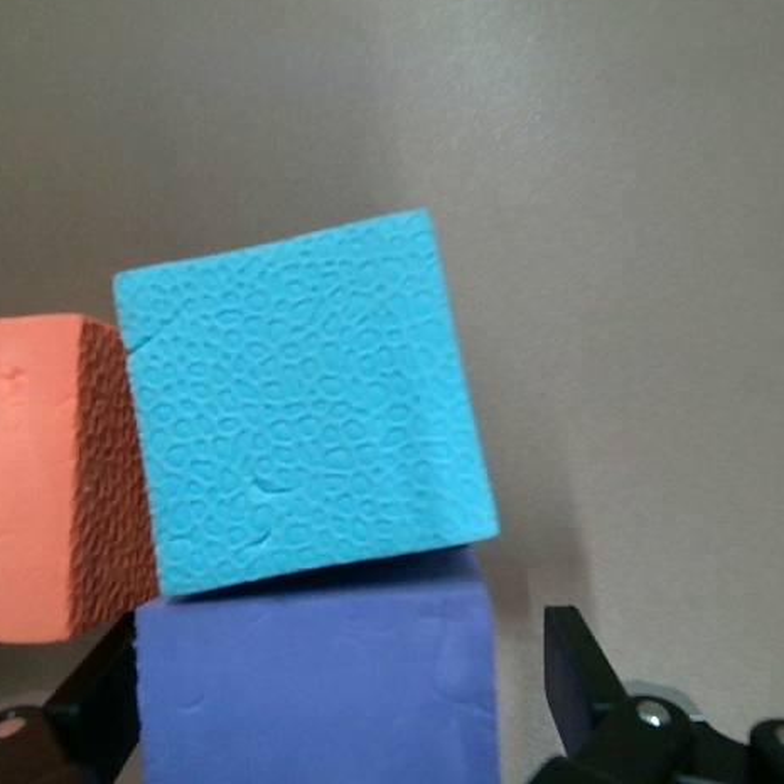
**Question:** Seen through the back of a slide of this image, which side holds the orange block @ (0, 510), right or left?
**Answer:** right

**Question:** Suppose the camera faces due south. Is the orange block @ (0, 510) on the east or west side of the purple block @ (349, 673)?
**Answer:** east

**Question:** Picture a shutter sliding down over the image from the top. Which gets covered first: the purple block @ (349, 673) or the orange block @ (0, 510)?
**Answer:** the orange block

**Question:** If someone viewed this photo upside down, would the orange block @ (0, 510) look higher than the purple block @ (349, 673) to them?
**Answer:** no

